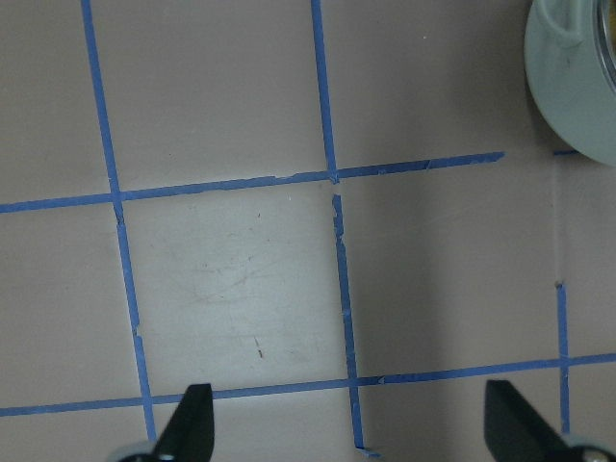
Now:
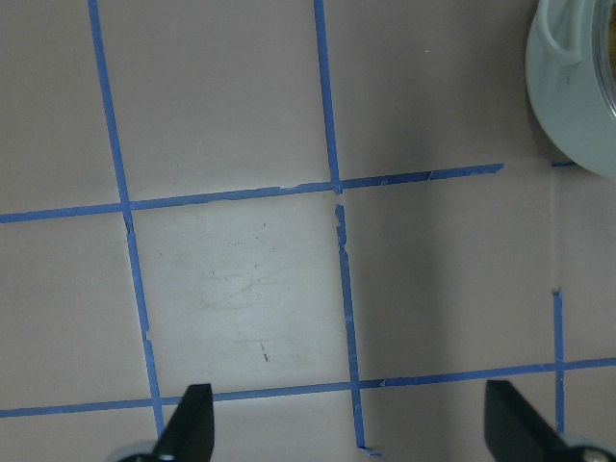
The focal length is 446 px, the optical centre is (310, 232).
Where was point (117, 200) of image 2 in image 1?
[108, 190]
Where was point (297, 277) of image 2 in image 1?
[293, 270]
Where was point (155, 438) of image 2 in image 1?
[147, 438]
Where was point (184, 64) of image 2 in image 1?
[177, 50]
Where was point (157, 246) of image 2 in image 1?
[148, 238]
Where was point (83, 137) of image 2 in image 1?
[73, 125]
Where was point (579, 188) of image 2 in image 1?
[581, 177]
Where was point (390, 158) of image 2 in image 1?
[387, 147]
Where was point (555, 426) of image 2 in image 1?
[560, 425]
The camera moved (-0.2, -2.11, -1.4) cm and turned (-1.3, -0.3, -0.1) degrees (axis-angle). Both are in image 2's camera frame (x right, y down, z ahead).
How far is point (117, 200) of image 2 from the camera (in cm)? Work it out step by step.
Match in image 1: (108, 190)
Lens distortion: small
Corrected for the turn = (108, 190) rotated by (1.3, 0.3, 0.1) degrees = (110, 180)
Shift in y = 180 − 200 = -20 px
Pixels from centre = 180 − 232 = -52 px
Depth = (focal length × move down − pixels from centre × move ahead) / shift = (446 × (-2.11) − (-52) × (-1.4)) / (-20) = (-941.06 − 72.8) / (-20) = -1013.86 / (-20) = 50.7 cm
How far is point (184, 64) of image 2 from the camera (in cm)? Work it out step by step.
Match in image 1: (177, 50)
Lens distortion: small
Corrected for the turn = (177, 50) rotated by (1.3, 0.3, 0.1) degrees = (179, 38)
Shift in y = 38 − 64 = -26 px
Pixels from centre = 38 − 232 = -194 px
Depth = (focal length × move down − pixels from centre × move ahead) / shift = (446 × (-2.11) − (-194) × (-1.4)) / (-26) = (-941.06 − 271.6) / (-26) = -1212.66 / (-26) = 46.6 cm
